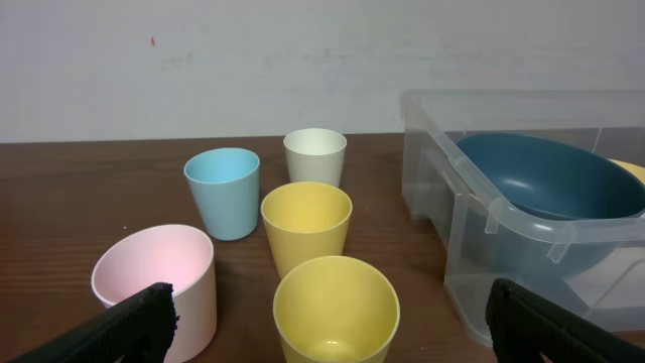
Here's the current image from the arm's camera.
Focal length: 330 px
To line the gripper up with the light blue cup at (x=223, y=170), it needs to move 113 mm to the left.
To line the gripper up with the pink cup at (x=164, y=253), it needs to move 126 mm to the left.
To line the gripper up with the yellow cup at (x=305, y=208), it needs to move 18 mm to the left.
The along-axis distance from the fingertips to the pink cup at (x=164, y=253) works out to 136 mm.
The light blue cup at (x=223, y=170) lies ahead of the gripper tips, along the gripper axis, by 262 mm.
